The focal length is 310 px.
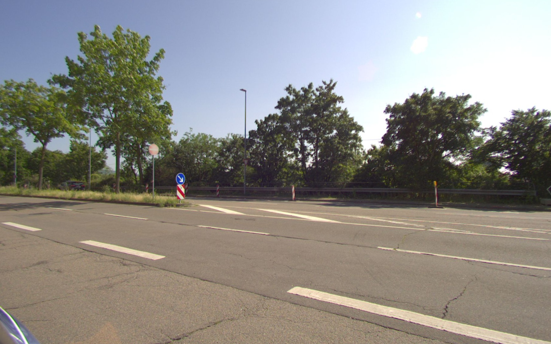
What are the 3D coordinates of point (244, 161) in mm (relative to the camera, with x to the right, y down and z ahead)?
(-3017, -1021, 30609)

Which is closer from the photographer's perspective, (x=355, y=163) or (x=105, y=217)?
(x=105, y=217)

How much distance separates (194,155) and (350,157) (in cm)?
2168

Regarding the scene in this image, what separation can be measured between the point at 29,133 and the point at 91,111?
14.9m

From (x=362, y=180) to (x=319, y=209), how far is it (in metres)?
11.8

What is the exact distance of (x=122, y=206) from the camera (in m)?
16.2

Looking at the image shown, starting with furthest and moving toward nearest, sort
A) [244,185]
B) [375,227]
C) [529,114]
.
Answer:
[244,185]
[529,114]
[375,227]

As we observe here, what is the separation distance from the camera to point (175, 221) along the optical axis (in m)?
10.4

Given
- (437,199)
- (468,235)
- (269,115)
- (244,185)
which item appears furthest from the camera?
(244,185)

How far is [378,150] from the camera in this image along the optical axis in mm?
24465

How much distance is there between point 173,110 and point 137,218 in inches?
526

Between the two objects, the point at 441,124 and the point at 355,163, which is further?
the point at 355,163

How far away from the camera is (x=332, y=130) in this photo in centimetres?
2735

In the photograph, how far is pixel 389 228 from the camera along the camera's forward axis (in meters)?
8.76

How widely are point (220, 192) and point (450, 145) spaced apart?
68.4 feet

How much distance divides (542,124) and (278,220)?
58.7 ft

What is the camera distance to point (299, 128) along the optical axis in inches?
1075

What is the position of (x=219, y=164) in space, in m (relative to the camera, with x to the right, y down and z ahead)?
(-6.30, -0.82, 35.41)

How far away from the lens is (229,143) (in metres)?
34.5

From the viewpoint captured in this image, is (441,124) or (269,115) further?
(269,115)

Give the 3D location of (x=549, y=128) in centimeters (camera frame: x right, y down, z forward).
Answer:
(1623, -252, 1899)

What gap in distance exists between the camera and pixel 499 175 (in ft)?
79.8

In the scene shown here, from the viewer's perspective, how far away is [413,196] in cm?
2269
